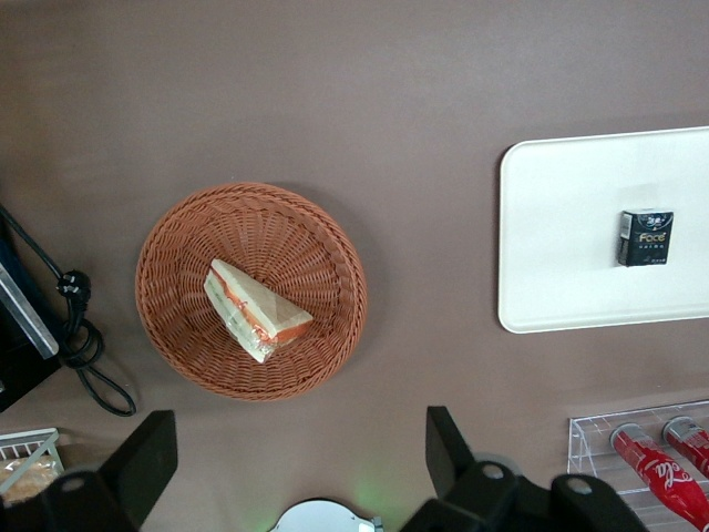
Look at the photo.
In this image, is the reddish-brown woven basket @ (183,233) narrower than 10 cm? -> No.
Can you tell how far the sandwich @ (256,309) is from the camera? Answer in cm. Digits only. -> 50
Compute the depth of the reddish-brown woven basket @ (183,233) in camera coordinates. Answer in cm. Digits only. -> 55
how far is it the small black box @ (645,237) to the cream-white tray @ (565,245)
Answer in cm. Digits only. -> 10
